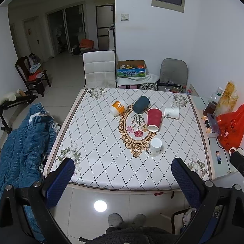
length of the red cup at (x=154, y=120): 0.14 meters.
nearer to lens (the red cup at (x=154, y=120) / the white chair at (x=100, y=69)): The red cup.
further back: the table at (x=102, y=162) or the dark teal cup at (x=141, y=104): The dark teal cup.
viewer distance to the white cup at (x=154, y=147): 0.51 meters.
